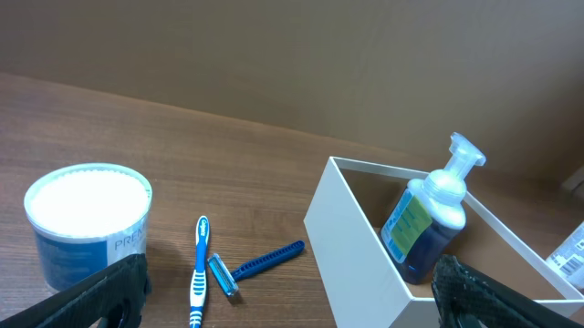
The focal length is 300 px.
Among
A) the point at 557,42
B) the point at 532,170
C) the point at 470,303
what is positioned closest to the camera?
the point at 470,303

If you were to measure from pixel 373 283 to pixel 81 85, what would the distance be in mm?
582

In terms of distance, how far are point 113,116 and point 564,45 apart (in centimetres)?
91.2

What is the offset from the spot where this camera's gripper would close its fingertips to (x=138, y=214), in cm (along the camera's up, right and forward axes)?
(-0.3, -11.4, 12.3)

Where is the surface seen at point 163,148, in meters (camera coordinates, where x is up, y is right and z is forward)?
(0.025, -0.195, 0.443)

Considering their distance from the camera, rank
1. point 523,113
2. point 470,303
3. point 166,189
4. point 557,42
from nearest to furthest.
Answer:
point 470,303 < point 166,189 < point 557,42 < point 523,113

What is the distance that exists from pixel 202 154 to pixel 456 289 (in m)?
0.425

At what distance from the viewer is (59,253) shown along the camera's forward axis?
0.641 feet

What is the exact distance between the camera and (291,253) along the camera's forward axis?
12.82 inches

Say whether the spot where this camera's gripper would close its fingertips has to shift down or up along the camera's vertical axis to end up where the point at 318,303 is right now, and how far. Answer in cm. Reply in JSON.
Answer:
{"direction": "down", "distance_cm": 10.2}

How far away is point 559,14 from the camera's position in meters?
0.596

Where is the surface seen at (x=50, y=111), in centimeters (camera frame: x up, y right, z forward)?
(8.0, -36.4, 43.8)

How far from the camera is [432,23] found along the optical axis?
56.6 cm

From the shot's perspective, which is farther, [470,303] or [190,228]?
[190,228]

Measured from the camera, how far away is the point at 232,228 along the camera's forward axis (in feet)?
1.129

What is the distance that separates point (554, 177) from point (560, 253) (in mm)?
715

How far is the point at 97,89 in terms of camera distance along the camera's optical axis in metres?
0.534

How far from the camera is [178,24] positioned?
49.9 cm

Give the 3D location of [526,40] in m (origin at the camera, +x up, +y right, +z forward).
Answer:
(0.262, 0.489, 0.616)

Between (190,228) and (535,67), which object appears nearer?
(190,228)

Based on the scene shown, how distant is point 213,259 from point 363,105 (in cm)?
47.7

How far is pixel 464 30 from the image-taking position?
584 mm

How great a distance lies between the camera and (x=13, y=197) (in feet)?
0.962

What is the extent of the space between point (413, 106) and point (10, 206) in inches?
26.88

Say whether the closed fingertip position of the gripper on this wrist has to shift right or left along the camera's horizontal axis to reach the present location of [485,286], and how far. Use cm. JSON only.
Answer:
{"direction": "right", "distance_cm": 4.7}

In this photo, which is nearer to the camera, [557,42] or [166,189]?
[166,189]

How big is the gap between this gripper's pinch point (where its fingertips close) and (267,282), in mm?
217
